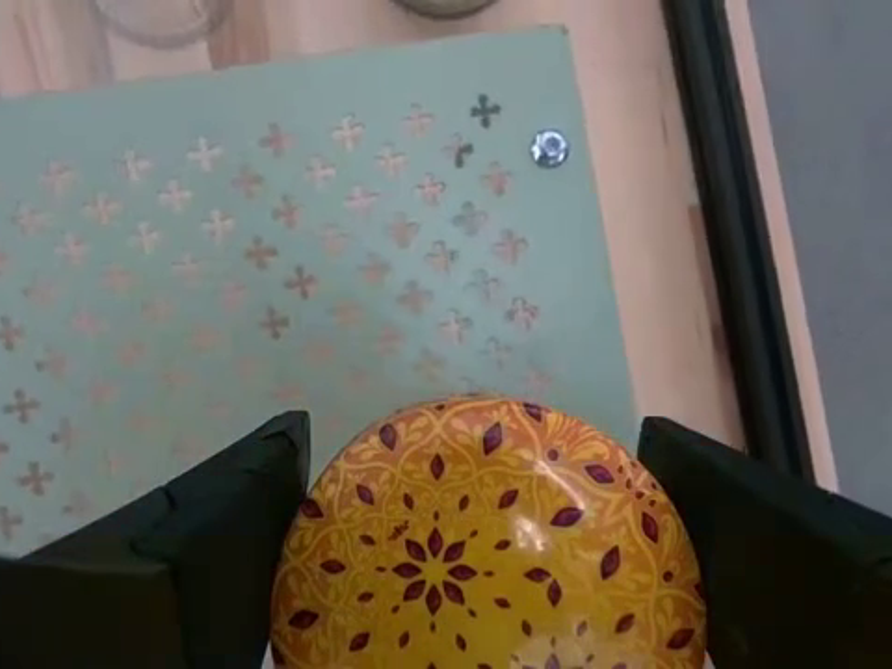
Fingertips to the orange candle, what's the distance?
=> Approximately 1.3 in.
